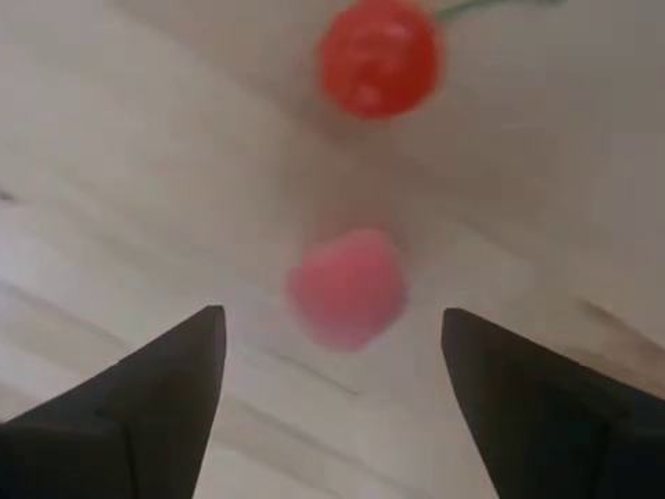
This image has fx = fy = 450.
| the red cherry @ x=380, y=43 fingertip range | 2.5 inches |
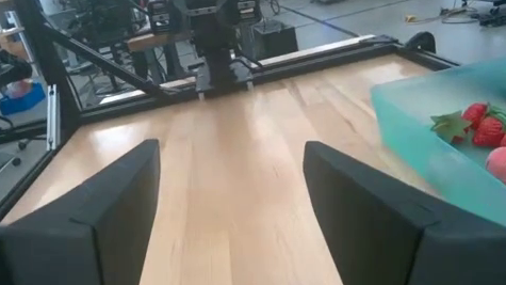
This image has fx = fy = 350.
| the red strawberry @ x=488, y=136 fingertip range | 15.4 inches |
